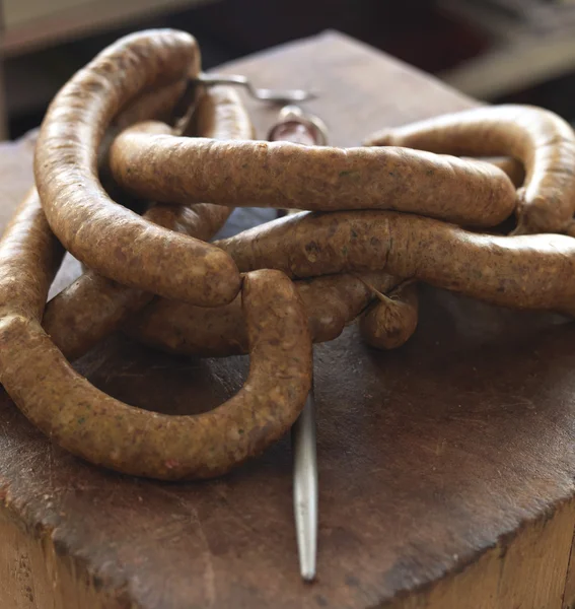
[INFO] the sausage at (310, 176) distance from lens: 22.7 in
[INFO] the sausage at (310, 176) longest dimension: 6.3 in
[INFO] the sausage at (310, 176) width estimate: 0.9 in
